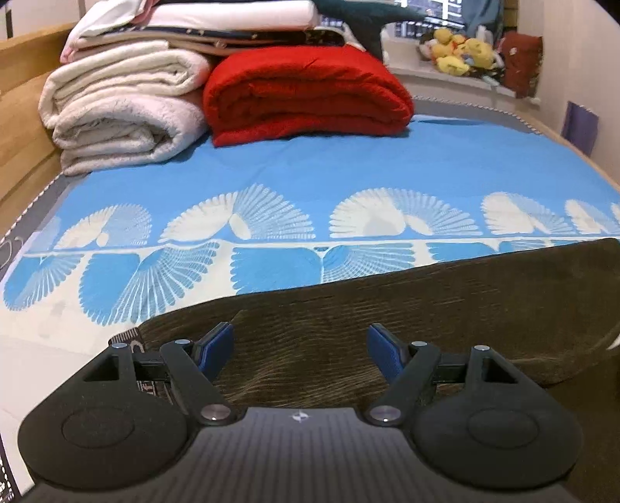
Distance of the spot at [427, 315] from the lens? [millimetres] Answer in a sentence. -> From the viewpoint of this photo, the spot at [427, 315] is 286 millimetres away.
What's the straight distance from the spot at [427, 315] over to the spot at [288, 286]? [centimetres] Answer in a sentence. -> Taking depth into account, the spot at [427, 315] and the spot at [288, 286] are 18.6 centimetres apart.
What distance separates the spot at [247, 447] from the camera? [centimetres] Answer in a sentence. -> From the viewpoint of this photo, the spot at [247, 447] is 4.9 centimetres away.
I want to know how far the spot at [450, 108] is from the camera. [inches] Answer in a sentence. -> In this image, the depth of the spot at [450, 108] is roughly 39.4 inches.
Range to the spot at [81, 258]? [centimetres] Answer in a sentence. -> In this image, the depth of the spot at [81, 258] is roughly 44.9 centimetres.
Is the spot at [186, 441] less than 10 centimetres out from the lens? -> Yes.
